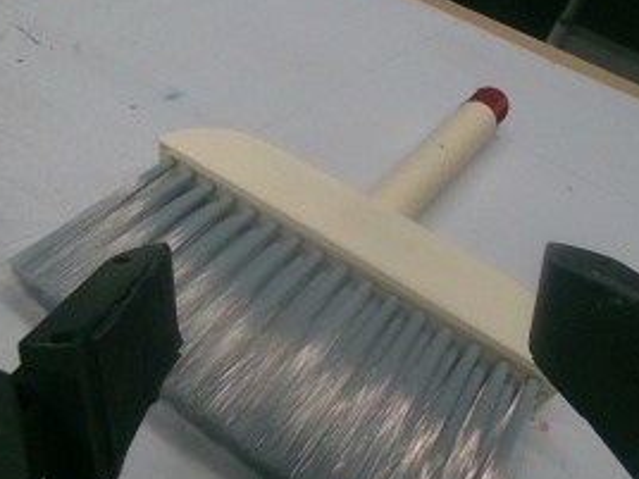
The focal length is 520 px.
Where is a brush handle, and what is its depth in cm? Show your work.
Position in the image: (408, 189)
Endpoints: (426, 135), (462, 171)
Size in the image = sqrt((462 - 426)^2 + (171 - 135)^2) = 51 px
True size: about 2.4 cm
Depth = focal length * true size / size in the image = 520 * 2.4 / 51 = 24.5 cm
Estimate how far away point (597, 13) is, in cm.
141.9
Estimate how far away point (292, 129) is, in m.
0.256
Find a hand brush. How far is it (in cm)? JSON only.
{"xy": [354, 372], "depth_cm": 15.0}
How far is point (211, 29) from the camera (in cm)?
31.4
